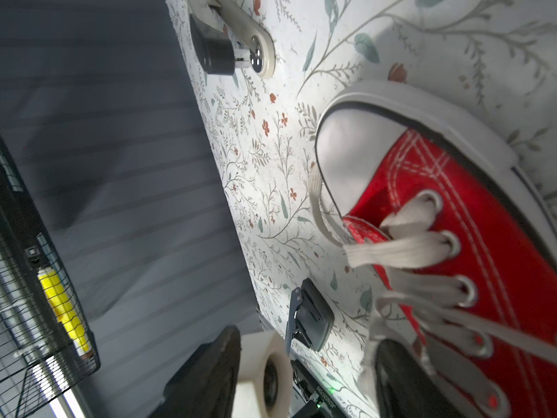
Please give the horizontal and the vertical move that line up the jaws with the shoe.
Right: 5.0 cm, up: 4.6 cm.

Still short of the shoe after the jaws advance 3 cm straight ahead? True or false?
False.

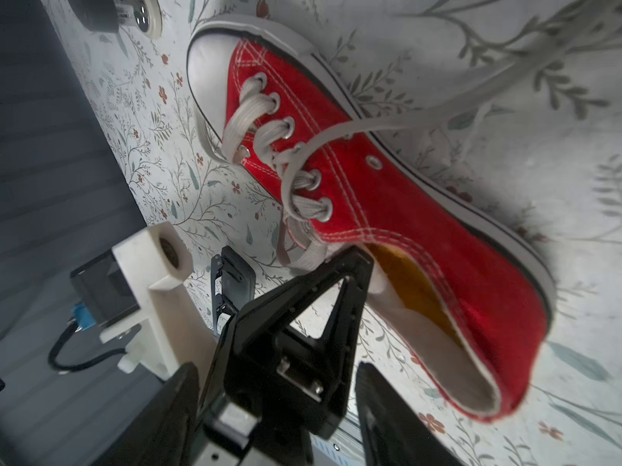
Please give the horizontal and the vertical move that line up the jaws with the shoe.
Right: 7.1 cm, up: 2.1 cm.

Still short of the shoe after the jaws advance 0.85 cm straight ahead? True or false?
True.

